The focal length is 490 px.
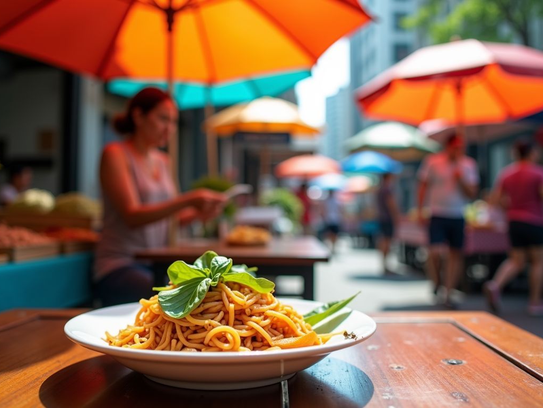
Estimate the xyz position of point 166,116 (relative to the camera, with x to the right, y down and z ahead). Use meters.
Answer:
(-0.58, -0.48, 2.70)

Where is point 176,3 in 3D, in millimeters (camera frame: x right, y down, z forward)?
(-534, -1120, 2762)

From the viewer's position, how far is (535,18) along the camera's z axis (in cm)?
1513

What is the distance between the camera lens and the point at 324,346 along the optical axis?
30.1 inches

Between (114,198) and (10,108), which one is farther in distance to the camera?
(10,108)

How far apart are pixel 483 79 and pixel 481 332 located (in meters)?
5.27

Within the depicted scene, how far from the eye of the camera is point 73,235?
11.7 ft

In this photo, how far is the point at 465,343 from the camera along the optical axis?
45.3 inches

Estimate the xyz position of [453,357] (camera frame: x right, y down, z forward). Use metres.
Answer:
(0.38, 0.32, 1.03)

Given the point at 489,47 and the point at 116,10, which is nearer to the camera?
the point at 116,10

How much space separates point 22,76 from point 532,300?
32.6 ft

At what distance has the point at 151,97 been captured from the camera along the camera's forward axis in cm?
266

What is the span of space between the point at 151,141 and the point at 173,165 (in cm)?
34

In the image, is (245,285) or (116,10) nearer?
(245,285)

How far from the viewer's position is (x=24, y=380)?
0.85m

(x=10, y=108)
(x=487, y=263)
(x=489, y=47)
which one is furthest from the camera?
(x=10, y=108)

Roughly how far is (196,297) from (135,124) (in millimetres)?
2156

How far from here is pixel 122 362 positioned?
802 mm

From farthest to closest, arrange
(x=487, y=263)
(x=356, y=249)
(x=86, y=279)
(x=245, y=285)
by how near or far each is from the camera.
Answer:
(x=356, y=249) > (x=487, y=263) > (x=86, y=279) > (x=245, y=285)

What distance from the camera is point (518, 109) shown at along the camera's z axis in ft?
18.5

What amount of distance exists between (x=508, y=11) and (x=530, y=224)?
479 inches

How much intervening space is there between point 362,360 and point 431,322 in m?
0.47

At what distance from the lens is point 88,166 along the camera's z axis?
853cm
